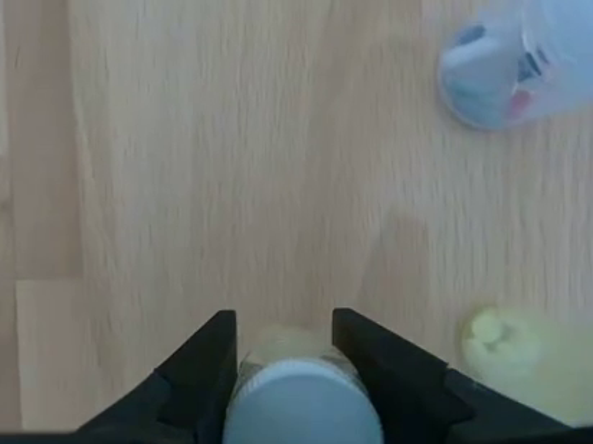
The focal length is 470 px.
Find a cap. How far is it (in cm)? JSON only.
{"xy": [304, 428], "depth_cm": 7.4}
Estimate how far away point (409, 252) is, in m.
0.141
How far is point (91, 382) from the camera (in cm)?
18.5
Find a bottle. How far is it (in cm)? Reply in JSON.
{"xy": [544, 55], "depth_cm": 9.9}
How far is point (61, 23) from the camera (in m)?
0.176
